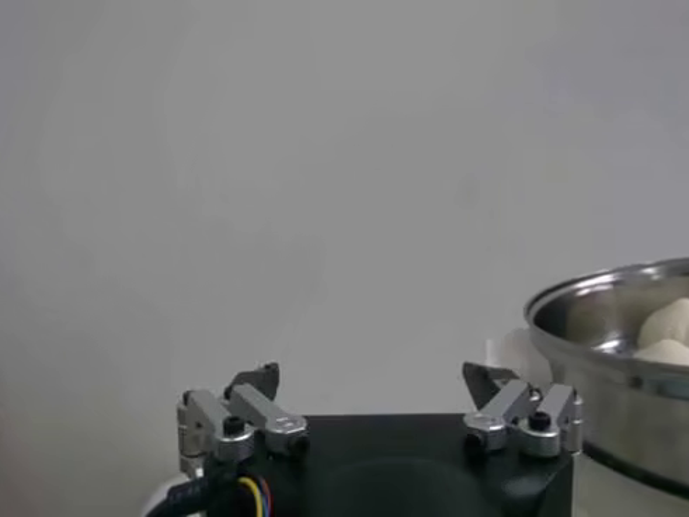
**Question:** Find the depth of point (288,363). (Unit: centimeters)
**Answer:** That's 63.4 centimeters.

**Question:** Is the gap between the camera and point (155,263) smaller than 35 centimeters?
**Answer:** no

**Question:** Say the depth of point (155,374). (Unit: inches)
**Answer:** Estimated at 25.1 inches.

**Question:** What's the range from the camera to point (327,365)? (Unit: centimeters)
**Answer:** Around 63.4 centimeters.

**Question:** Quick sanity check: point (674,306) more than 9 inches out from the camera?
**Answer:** yes

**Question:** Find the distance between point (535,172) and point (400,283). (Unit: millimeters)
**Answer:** My estimate is 227 millimeters.

